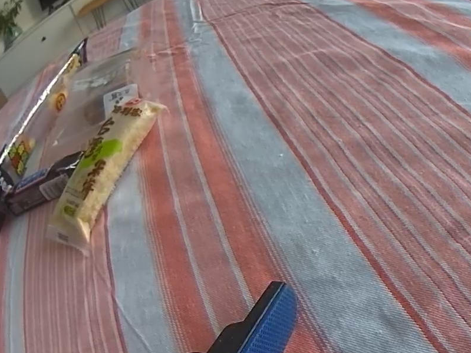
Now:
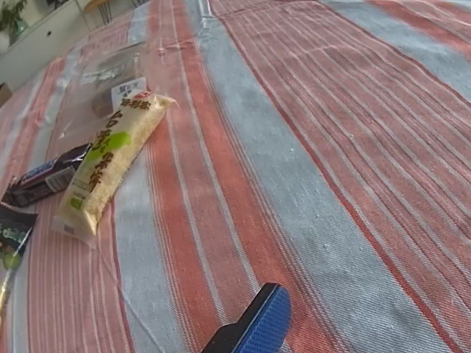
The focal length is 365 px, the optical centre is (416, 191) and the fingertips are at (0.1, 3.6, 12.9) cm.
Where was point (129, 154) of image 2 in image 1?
[121, 161]
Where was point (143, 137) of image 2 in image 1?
[134, 144]
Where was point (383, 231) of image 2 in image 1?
[371, 236]
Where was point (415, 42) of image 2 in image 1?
[404, 44]
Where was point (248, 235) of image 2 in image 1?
[238, 241]
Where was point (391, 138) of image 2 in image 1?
[380, 142]
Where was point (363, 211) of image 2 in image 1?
[351, 216]
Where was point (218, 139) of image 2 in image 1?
[208, 145]
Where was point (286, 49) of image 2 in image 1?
[275, 54]
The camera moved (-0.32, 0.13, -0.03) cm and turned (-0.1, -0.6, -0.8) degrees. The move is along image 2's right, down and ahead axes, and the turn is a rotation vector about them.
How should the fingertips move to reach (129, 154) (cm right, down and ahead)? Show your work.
Match in image 1: (121, 161)
Lens distortion: too large to triangulate
Depth by eye ≈ 15.3 cm
Right of the camera ≈ -15.7 cm
Down from the camera ≈ -2.0 cm
Offset = (right, down, depth) - fingertips = (-15.7, -2.0, 15.3) - (0.1, 3.6, 12.9) = (-15.8, -5.6, 2.4) cm
If I closed now, would that point be between the fingertips? no
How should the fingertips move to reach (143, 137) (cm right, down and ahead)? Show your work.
Match in image 1: (134, 144)
Lens distortion: too large to triangulate
Depth by eye ≈ 16.1 cm
Right of the camera ≈ -15.4 cm
Down from the camera ≈ -3.1 cm
Offset = (right, down, depth) - fingertips = (-15.4, -3.1, 16.1) - (0.1, 3.6, 12.9) = (-15.5, -6.7, 3.2) cm
If I closed now, would that point be between the fingertips? no
